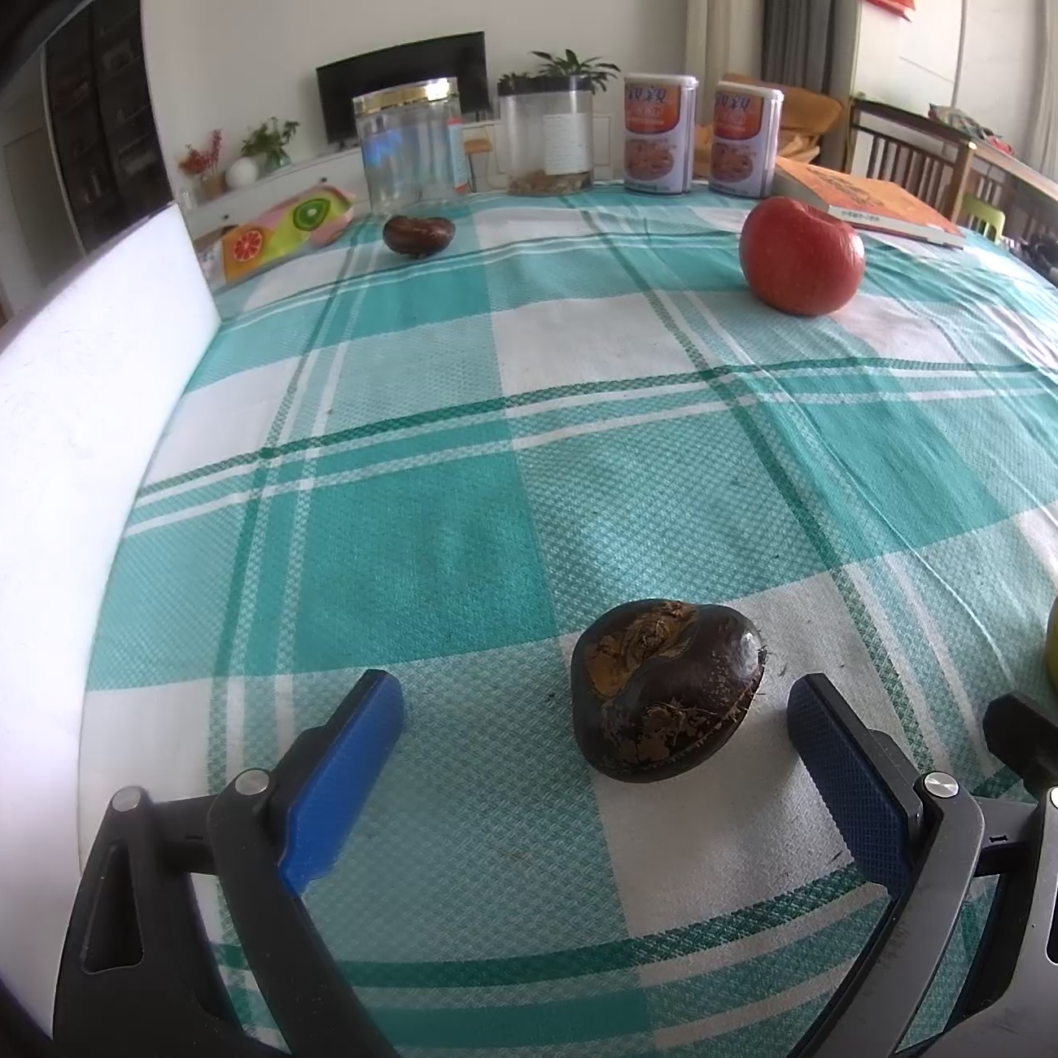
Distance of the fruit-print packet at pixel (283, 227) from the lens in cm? 29.5 centimetres
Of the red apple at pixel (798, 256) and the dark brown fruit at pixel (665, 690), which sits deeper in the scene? the red apple
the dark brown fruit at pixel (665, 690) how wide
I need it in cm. 3.7 centimetres
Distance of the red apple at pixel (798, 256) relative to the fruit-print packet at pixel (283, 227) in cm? 38.2 centimetres
